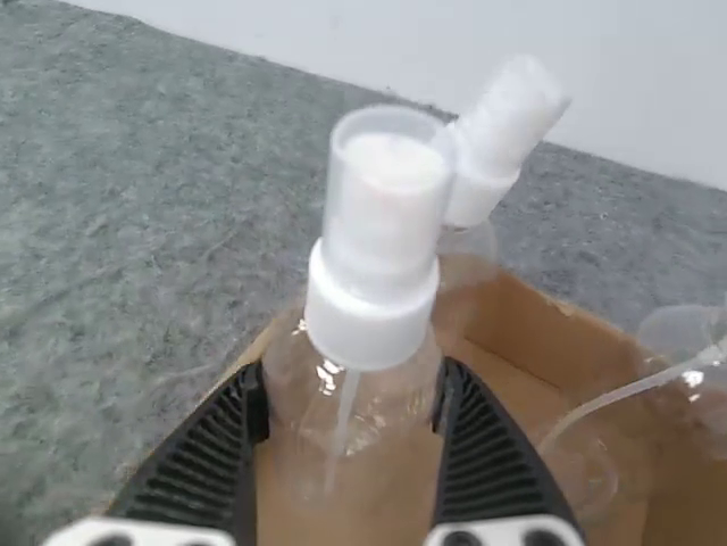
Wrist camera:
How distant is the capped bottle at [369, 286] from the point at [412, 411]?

About 53 millimetres.

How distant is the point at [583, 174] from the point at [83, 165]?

About 299 millimetres.

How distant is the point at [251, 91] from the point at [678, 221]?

About 285 millimetres.

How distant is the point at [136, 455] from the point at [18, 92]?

About 253 millimetres.

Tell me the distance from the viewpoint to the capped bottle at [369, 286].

It's roughly 76 millimetres from the lens.

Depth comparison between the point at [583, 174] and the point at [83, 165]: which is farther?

The farther one is the point at [583, 174].

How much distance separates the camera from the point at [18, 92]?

314 millimetres or so.

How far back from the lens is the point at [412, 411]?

119 millimetres or so.

